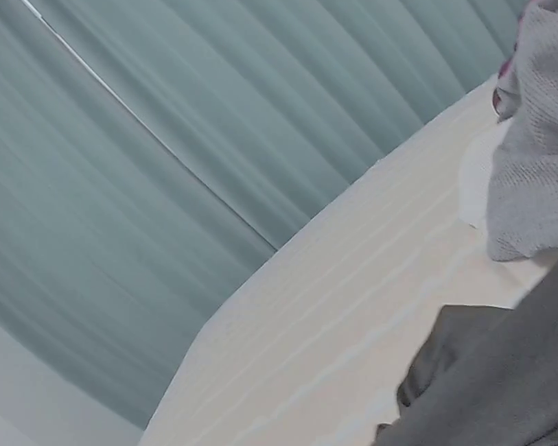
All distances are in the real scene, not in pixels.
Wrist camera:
The spot at pixel (242, 70) and the spot at pixel (390, 238) sit about 1202 mm from each other.
The straight-line distance between the spot at pixel (315, 178) and the spot at pixel (362, 425) is 1321 mm.
The camera's distance to the spot at pixel (242, 70) is greater than its distance to the spot at pixel (184, 379) by 511 mm.
